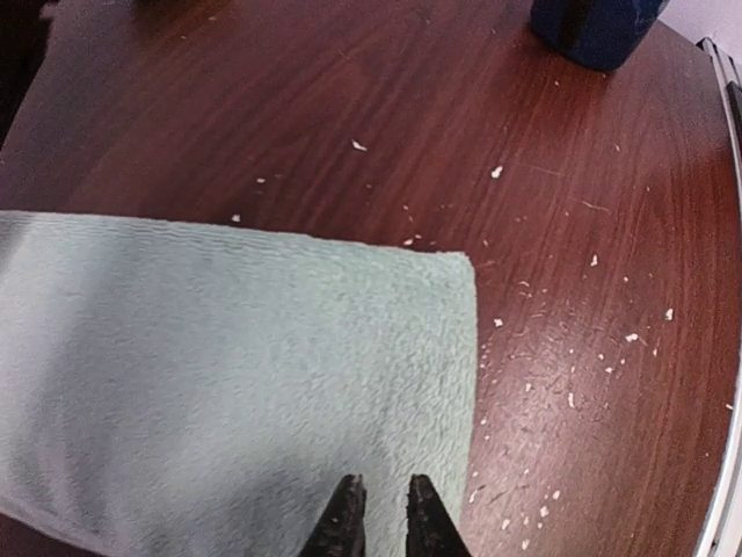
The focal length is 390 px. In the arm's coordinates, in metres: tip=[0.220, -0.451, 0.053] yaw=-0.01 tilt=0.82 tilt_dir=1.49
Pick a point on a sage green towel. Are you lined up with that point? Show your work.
Sage green towel: at (199, 374)
Where the gripper would land if lowered vertically: (376, 479)
Error right in the image ≈ -0.066 m
Error up in the image ≈ 0.034 m
Image right, in the arm's axes = (cos(yaw), sin(yaw)) = (cos(-0.01), sin(-0.01)) = (1.000, -0.010)
Image up, in the arm's axes = (-sin(yaw), cos(yaw)) = (0.010, 1.000)
Move = error right × image right + error up × image up = -0.066 × (1.000, -0.010) + 0.034 × (0.010, 1.000) = (-0.066, 0.035) m
New position = tip + move = (0.220, -0.451) + (-0.066, 0.035) = (0.154, -0.416) m
Distance to move = √((-0.066)² + 0.035²) = 0.075 m
Lined up (within 0.02 m)? 0.075 ≥ 0.02, so no
